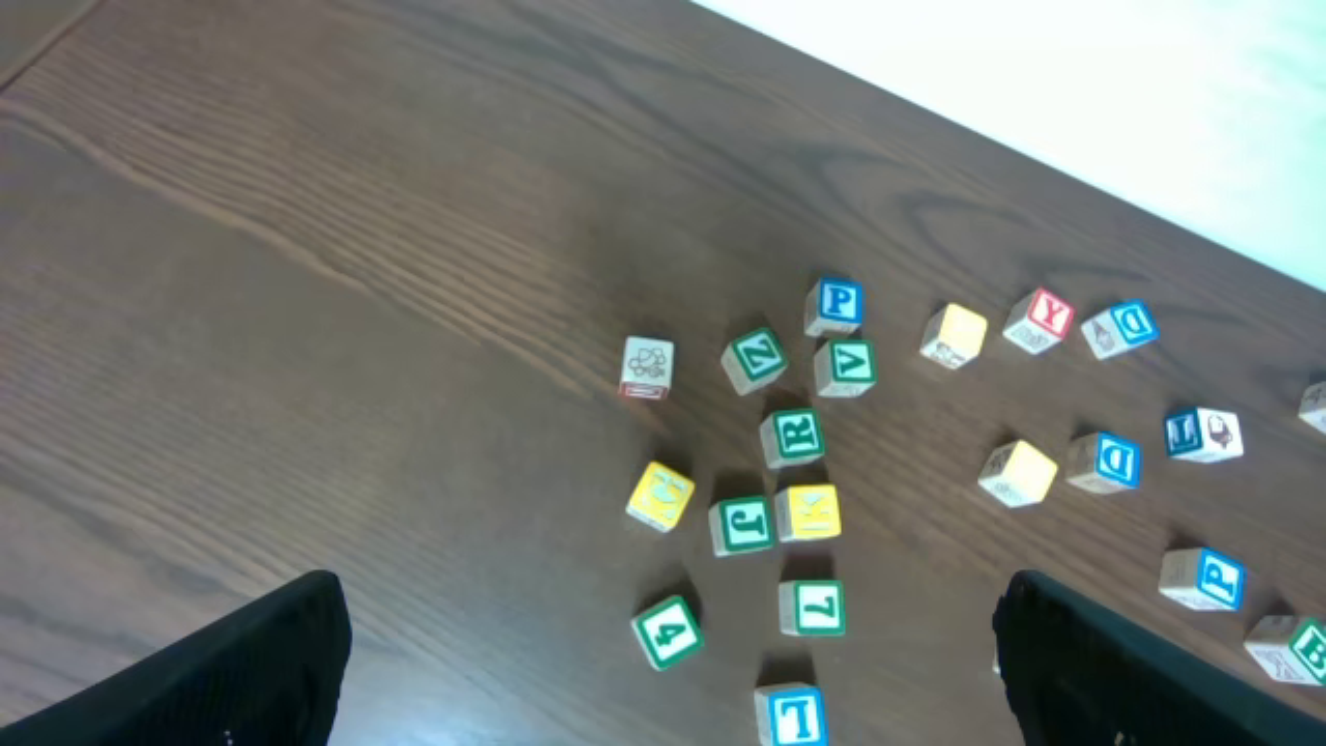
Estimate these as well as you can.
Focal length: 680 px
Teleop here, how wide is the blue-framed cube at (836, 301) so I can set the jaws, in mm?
37 millimeters.
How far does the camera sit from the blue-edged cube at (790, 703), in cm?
36.7 centimeters.
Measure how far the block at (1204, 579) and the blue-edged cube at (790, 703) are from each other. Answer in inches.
11.2 inches.
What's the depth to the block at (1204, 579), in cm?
42.2 centimeters.
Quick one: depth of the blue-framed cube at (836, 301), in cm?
45.3 centimeters.
